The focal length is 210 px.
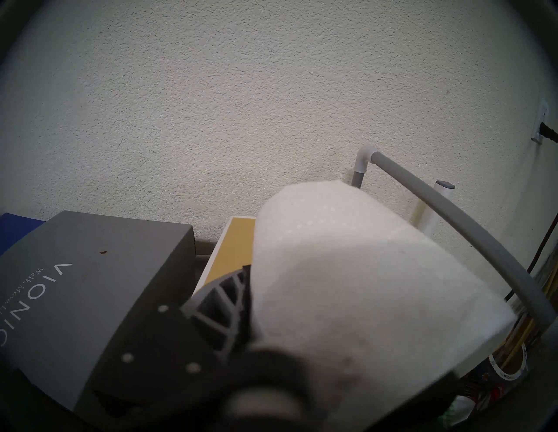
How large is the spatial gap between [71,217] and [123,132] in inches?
4.87

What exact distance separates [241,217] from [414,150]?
0.887 ft

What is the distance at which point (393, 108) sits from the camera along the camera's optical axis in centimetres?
26.3

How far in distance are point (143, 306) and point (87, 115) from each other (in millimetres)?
260

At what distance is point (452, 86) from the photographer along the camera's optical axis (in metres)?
0.248

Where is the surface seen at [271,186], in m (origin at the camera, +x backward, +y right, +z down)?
(-0.307, -0.007, -0.037)

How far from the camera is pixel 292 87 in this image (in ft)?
0.797

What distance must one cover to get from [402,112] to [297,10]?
0.185 m

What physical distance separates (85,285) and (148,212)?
7.68 inches

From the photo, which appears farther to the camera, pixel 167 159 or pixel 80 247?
pixel 167 159

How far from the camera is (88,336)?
0.098 meters

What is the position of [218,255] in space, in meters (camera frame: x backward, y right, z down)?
(-0.195, -0.054, 0.041)

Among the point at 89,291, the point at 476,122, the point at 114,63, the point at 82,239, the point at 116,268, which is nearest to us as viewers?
the point at 89,291

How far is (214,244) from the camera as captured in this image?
0.353 metres

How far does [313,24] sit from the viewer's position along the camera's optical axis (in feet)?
0.679

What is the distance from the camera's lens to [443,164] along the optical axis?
0.312m

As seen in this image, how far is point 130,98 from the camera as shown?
0.228 meters

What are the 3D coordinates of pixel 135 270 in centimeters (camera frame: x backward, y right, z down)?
(-15.6, -11.0, 4.6)

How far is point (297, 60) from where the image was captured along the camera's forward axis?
0.227 metres

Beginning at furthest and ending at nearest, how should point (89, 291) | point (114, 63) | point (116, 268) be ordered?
point (114, 63) > point (116, 268) > point (89, 291)

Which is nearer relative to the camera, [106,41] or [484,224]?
[106,41]

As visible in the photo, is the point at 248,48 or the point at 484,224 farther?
the point at 484,224

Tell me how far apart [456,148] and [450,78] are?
0.112 meters
